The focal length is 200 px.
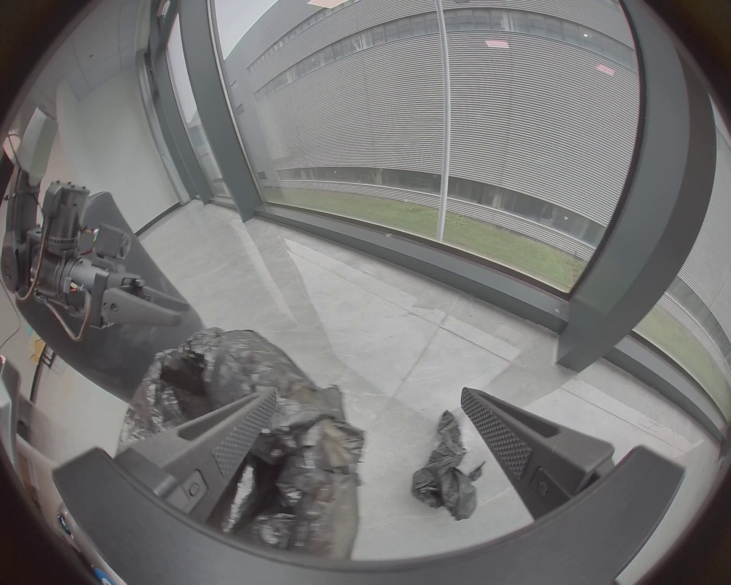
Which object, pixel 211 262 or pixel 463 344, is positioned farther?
pixel 211 262

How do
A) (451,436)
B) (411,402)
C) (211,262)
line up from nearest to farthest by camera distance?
(451,436)
(411,402)
(211,262)

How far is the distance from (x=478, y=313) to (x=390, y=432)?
297mm

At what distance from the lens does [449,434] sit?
22.3 centimetres

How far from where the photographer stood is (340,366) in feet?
1.199

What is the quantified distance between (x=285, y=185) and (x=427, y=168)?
0.669 metres

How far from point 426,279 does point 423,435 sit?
0.347 m

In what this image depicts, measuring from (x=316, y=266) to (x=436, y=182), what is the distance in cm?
40.4

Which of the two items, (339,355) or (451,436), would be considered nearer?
(451,436)

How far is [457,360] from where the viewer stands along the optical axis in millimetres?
336

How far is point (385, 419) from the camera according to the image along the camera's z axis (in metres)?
0.291

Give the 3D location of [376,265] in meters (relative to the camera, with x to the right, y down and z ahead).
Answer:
(0.029, -0.079, 0.555)

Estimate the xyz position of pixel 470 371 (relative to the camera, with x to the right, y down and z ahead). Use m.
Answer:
(0.189, 0.141, 0.317)

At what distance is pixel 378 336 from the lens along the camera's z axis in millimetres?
399

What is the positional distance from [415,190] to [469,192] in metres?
0.137

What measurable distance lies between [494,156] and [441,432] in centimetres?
48.8

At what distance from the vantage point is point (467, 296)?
1.412 ft

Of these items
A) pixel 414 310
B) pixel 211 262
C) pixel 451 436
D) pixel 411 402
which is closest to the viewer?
pixel 451 436

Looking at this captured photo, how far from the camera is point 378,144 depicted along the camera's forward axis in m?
0.425

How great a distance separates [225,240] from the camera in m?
0.875

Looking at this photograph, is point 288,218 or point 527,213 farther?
point 288,218

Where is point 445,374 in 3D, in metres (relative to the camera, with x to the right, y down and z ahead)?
(0.142, 0.144, 0.324)

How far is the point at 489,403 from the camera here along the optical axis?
0.227 ft
